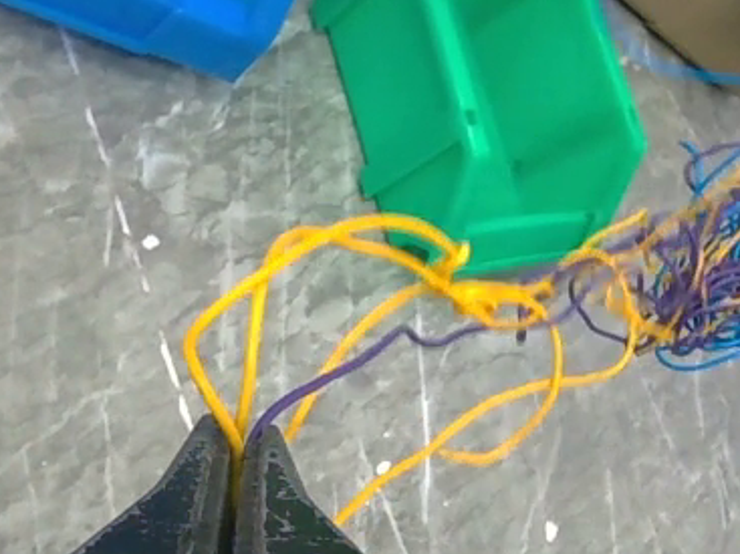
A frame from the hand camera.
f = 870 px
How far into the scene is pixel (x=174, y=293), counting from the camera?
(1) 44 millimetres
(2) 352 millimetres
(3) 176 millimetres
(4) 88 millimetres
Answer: 2
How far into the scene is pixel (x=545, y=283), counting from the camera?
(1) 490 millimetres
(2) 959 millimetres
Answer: 1
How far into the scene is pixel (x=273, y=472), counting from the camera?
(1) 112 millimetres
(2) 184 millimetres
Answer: 1
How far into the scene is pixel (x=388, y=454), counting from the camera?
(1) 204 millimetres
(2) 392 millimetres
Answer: 2
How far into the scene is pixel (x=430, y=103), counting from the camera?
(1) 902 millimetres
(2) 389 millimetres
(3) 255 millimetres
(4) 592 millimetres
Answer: 2
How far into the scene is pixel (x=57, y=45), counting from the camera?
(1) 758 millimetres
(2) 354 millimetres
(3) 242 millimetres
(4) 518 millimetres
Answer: 2
